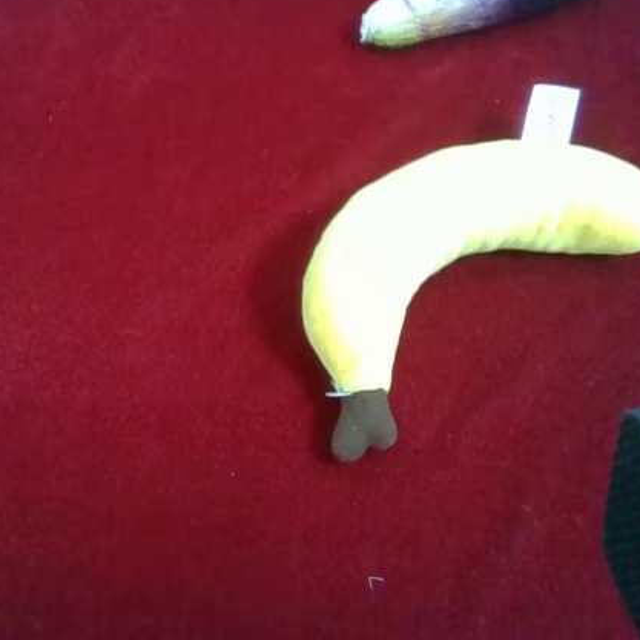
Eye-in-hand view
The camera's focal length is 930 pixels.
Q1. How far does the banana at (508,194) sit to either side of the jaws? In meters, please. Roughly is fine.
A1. 0.13 m right

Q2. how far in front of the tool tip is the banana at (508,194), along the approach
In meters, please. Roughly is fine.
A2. about 0.27 m

